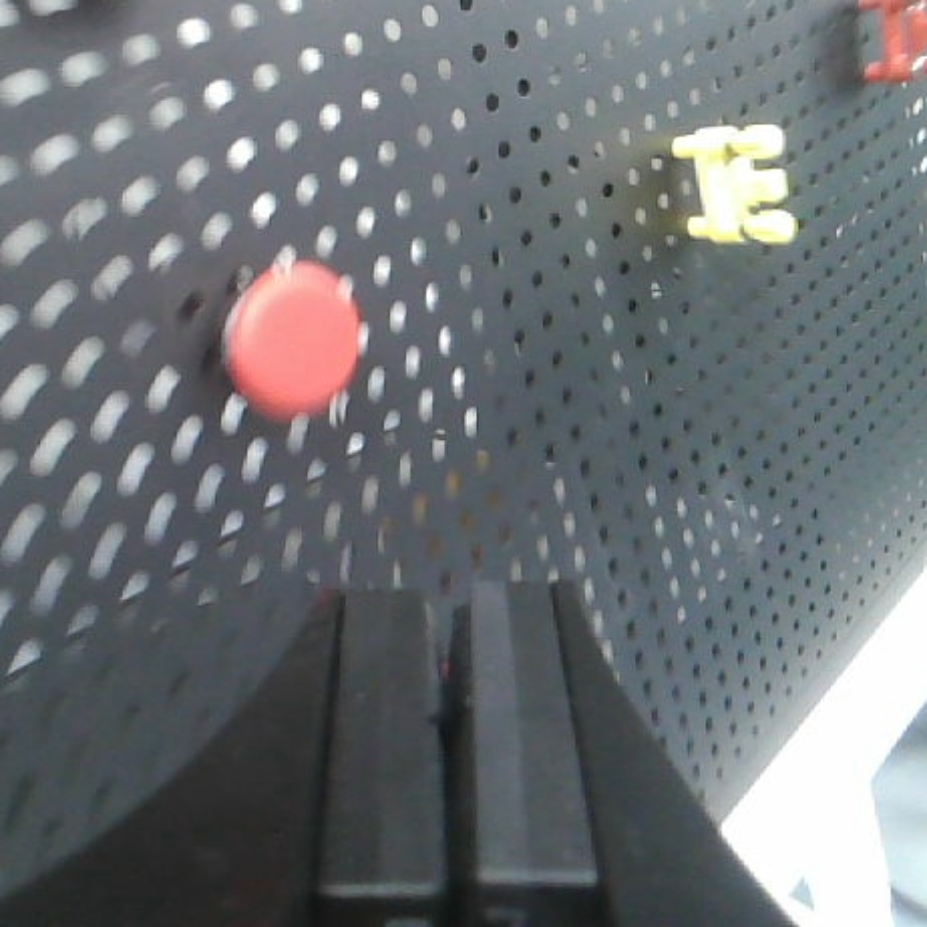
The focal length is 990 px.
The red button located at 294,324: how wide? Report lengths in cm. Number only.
3.7

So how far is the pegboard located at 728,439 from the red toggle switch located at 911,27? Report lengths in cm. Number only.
21.4

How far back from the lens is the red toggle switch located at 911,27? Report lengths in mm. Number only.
470

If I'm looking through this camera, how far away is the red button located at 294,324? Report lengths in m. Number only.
0.263

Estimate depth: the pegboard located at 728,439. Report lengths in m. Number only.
0.452

